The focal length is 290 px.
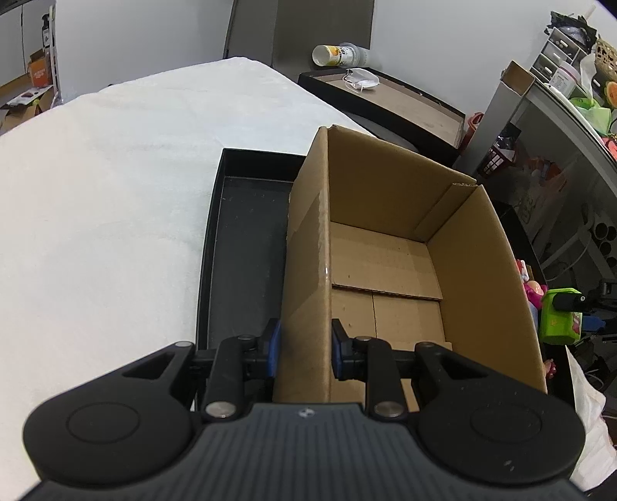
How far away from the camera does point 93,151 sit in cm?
26.8

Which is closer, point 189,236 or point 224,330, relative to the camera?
point 224,330

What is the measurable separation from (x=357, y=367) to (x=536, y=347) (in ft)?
0.46

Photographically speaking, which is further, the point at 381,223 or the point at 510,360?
the point at 381,223

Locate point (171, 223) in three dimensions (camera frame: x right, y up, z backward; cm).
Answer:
(-12.2, 3.1, -24.2)

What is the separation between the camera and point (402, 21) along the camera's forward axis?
0.65m

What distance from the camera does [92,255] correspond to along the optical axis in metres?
0.20

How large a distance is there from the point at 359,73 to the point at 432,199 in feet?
2.02

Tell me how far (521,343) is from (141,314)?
10.87 inches

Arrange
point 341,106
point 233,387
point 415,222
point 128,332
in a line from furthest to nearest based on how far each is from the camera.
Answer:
point 341,106 > point 415,222 > point 128,332 > point 233,387

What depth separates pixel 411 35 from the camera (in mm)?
666

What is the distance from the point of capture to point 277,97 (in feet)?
1.41

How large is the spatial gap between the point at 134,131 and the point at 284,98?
25.3cm

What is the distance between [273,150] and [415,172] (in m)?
0.19

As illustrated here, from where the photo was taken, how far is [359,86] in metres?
0.63

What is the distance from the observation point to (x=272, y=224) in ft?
0.87

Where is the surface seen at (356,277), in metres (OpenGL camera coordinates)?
(0.044, -0.017, -0.241)

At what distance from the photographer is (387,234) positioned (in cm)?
28.1

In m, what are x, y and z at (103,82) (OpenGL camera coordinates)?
(-0.965, 0.841, -0.928)

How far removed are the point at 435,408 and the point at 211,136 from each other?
0.36 metres

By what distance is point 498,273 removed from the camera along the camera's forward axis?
18.7cm

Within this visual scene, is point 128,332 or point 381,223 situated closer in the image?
point 128,332

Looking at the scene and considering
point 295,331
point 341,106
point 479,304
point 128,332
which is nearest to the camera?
point 295,331
